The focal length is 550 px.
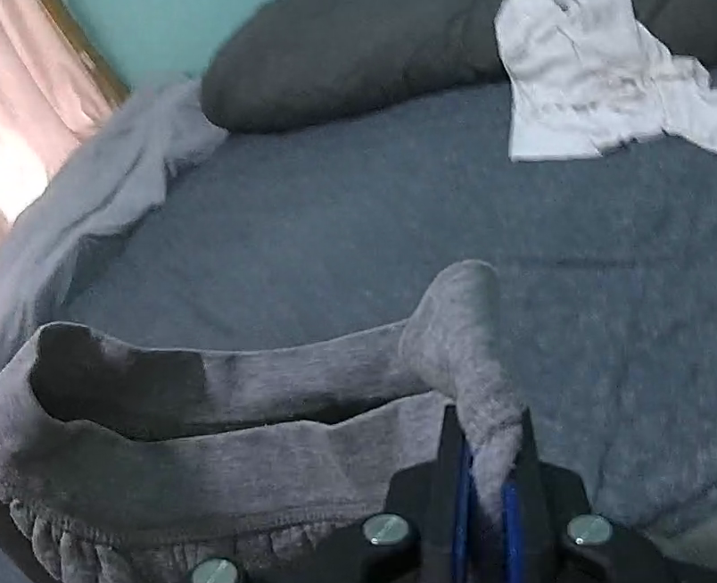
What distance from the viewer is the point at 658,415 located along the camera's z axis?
383 mm

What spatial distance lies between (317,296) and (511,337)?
0.287m

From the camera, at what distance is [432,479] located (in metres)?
0.096

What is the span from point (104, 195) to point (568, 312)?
1.194 m

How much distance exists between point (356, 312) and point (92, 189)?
102.4cm

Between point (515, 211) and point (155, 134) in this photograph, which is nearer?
point (515, 211)

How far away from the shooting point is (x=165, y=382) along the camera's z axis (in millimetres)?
184

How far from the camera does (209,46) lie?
155.6cm

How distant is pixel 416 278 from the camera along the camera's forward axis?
0.645 metres

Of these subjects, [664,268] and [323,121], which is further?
[323,121]

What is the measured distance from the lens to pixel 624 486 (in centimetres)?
36.1

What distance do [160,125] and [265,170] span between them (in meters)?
0.495

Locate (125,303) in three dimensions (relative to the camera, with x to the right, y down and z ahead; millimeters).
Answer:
(-455, 23, 993)

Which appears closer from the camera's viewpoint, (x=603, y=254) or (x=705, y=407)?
(x=705, y=407)

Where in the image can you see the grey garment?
(238, 456)

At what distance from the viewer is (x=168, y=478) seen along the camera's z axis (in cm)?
16.7

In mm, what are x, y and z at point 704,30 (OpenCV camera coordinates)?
(482, -386, 611)

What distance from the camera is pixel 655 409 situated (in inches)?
15.26
